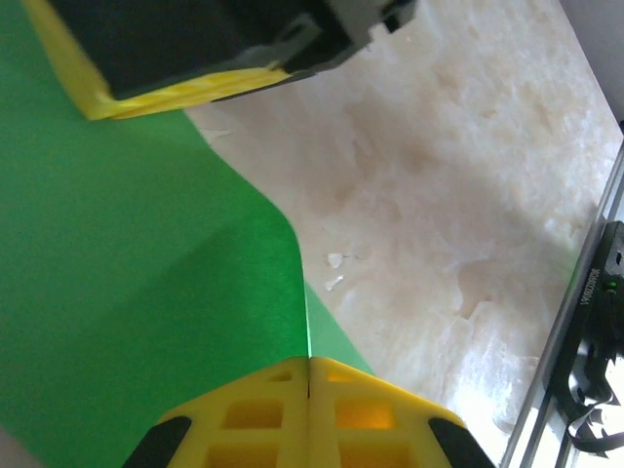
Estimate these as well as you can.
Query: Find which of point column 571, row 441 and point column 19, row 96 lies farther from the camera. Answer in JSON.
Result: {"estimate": "point column 571, row 441"}
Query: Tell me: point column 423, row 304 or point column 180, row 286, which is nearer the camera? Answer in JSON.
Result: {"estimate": "point column 180, row 286"}
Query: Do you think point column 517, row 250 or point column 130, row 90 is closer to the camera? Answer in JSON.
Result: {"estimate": "point column 130, row 90"}
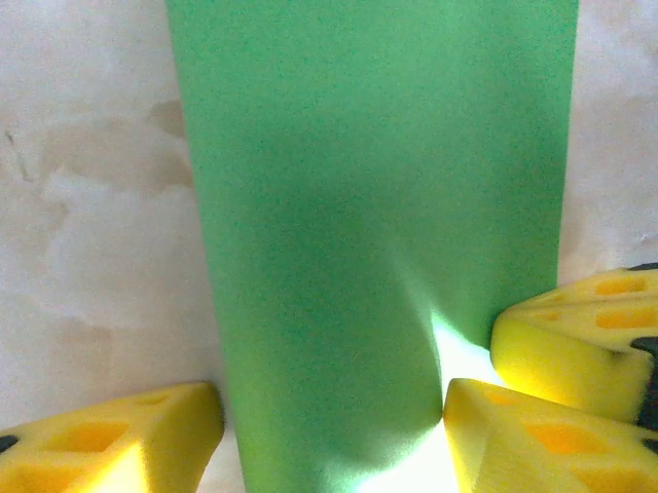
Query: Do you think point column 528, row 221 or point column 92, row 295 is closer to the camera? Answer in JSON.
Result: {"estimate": "point column 92, row 295"}
